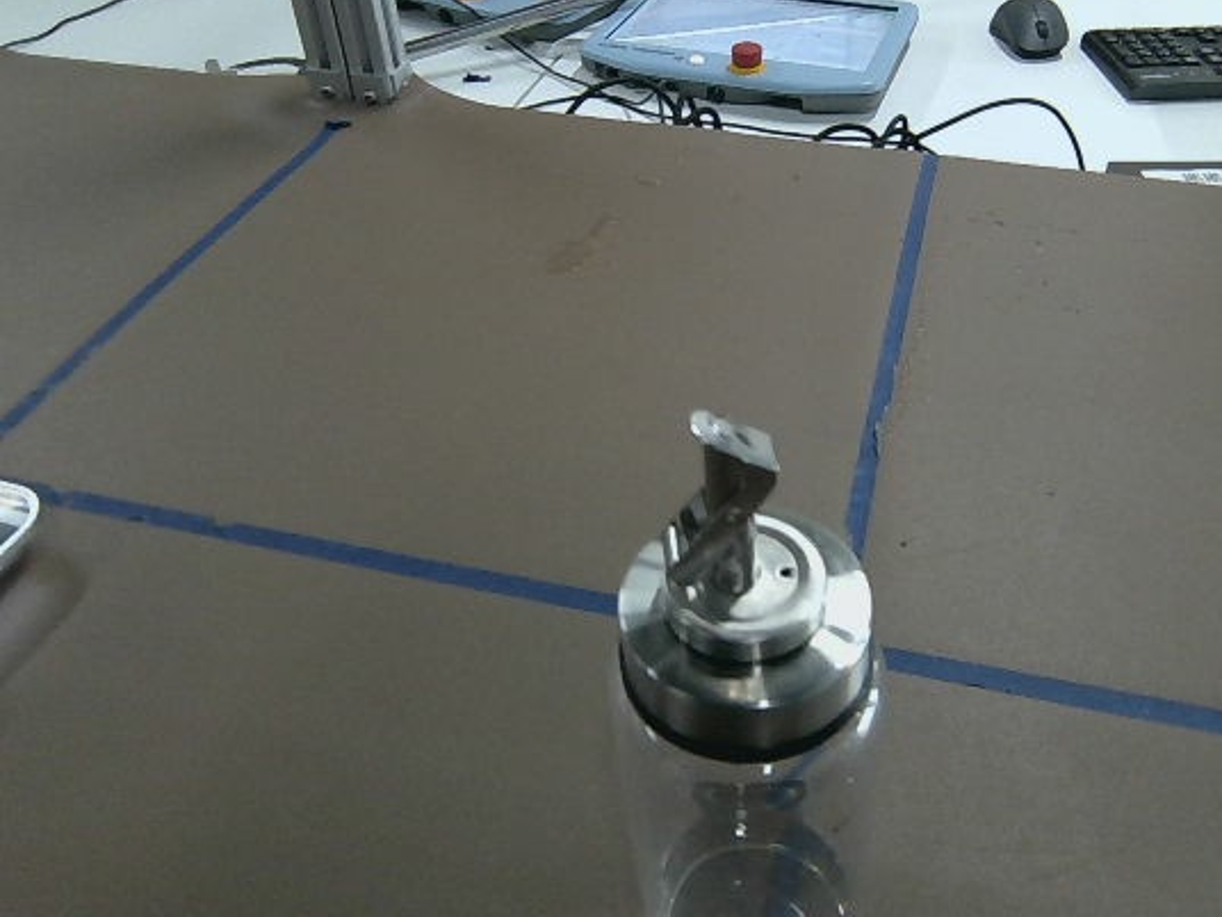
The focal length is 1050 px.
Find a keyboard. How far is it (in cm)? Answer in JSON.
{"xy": [1152, 62], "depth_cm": 101.4}
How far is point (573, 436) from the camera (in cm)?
48.6
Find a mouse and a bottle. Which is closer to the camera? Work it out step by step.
Mouse: at (1031, 28), depth ≈ 106.8 cm
Bottle: at (746, 678), depth ≈ 19.9 cm
Compare the depths: 19.9 < 106.8
Closer: bottle
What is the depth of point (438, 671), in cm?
38.9
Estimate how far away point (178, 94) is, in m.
0.757
